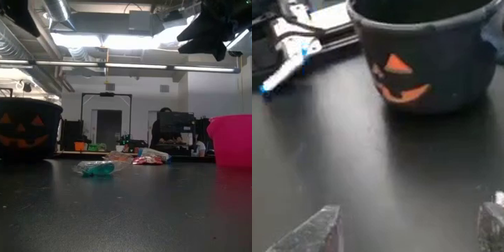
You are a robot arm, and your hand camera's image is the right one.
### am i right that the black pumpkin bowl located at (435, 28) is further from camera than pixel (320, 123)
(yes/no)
No.

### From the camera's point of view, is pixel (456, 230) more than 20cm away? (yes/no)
Yes.

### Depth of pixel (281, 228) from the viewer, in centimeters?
About 41.1cm.

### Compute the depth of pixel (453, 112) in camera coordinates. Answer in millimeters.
About 503mm.

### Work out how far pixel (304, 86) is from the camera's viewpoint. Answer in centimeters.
About 60.0cm.

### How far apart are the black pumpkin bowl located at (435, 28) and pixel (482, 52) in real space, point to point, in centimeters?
About 6.9cm.

